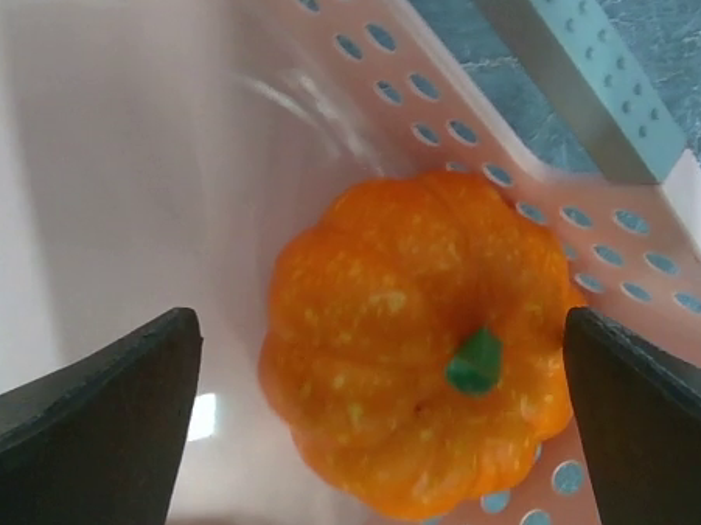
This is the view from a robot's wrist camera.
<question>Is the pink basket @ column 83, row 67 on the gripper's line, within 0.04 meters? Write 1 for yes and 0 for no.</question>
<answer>0</answer>
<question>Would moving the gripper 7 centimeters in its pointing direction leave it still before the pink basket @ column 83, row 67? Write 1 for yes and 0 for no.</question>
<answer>0</answer>
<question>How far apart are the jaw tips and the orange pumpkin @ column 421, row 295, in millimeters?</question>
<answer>14 millimeters</answer>
